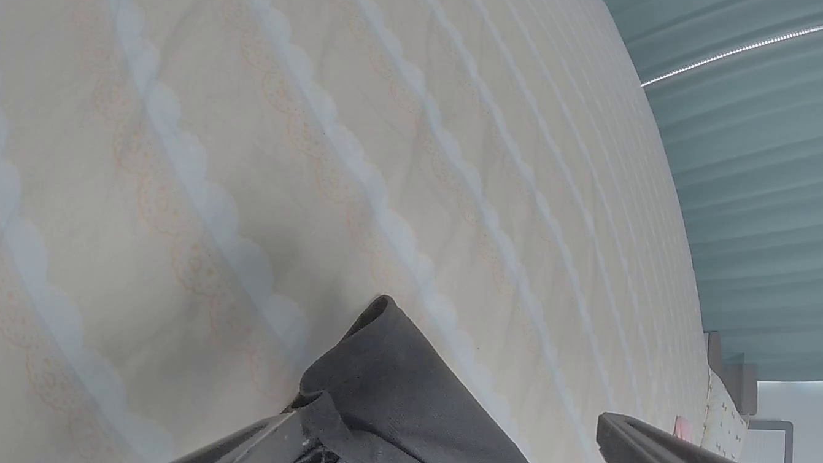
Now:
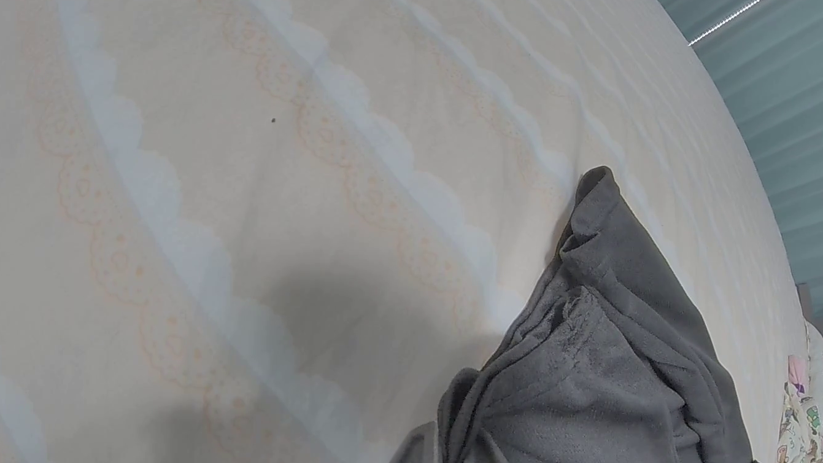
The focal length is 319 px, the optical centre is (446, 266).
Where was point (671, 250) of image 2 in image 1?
[486, 373]
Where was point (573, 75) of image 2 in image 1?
[394, 154]
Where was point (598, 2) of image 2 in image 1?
[516, 34]
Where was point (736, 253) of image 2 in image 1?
[616, 337]
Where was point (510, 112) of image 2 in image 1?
[231, 245]
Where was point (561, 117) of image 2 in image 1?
[329, 232]
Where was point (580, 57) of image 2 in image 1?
[426, 121]
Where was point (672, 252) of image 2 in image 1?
[487, 376]
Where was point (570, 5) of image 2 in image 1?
[459, 41]
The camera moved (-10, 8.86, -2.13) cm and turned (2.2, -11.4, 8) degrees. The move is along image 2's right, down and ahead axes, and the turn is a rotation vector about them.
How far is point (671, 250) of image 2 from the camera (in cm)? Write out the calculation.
In image 1: (486, 373)
Lens distortion: too large to triangulate
Depth: about 22.3 cm
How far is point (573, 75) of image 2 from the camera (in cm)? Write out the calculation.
In image 1: (394, 154)
Lens distortion: too large to triangulate
Depth: about 21.2 cm
